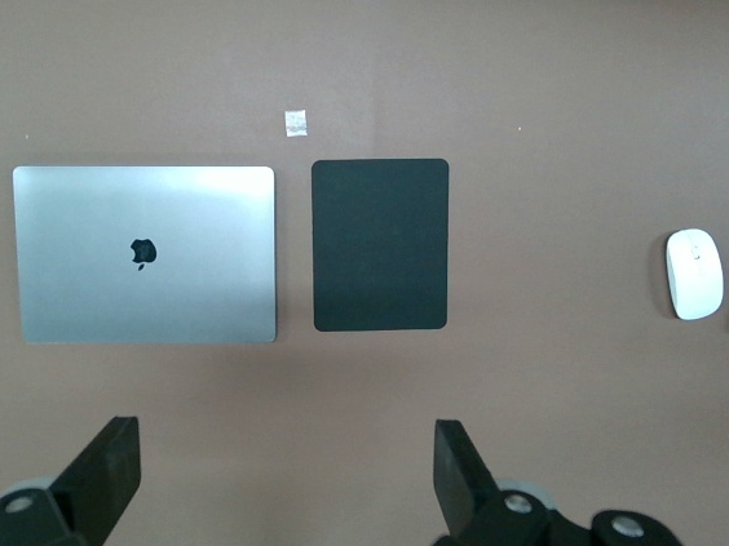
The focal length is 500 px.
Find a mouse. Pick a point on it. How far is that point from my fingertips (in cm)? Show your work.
Where the fingertips would meet: pixel (287, 431), depth ≈ 16.4 cm
Mouse: pixel (693, 261), depth ≈ 60.2 cm
Forward = object depth - fingertip depth = 60.2 - 16.4 = 43.8 cm
Right of the fingertips ≈ 46.4 cm
Down from the fingertips ≈ -3.9 cm
Straight-line distance = √(forward² + right² + down²) = √(43.8² + 46.4² + (-3.9)²) = 63.9 cm
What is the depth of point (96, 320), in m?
0.60
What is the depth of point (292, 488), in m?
0.64
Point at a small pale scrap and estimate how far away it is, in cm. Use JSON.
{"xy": [296, 119], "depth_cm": 58.6}
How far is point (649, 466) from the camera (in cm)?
64.5
